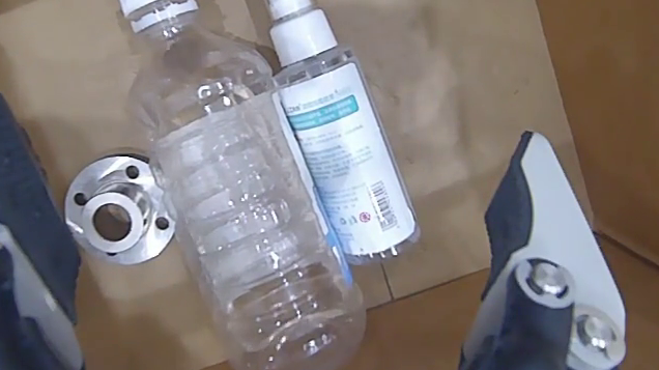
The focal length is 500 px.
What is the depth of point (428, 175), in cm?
24.5
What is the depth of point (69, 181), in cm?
24.2
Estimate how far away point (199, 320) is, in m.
0.252
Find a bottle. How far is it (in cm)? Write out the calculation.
Location: (320, 83)
Endpoints: (291, 126), (368, 95)
Apparent size = √((368 - 291)² + (126 - 95)²) = 83 px
True size ≈ 3.3 cm
Distance from the camera = focal length · true size / apparent size = 500 · 3.3 / 83 = 19.9 cm
